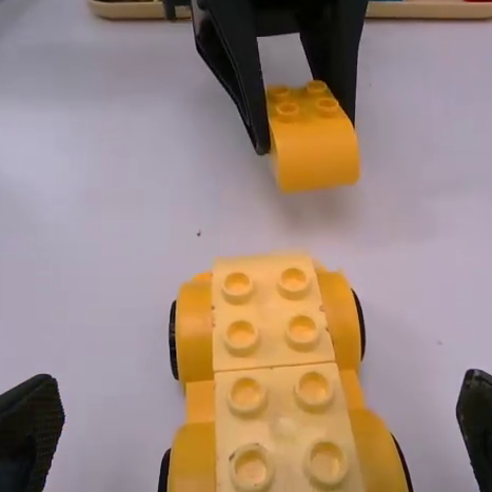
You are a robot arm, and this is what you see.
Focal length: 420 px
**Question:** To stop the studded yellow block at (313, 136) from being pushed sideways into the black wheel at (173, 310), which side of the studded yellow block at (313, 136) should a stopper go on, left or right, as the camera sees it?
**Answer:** Left

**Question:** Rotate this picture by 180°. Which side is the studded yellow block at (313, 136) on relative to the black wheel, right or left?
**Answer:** Left

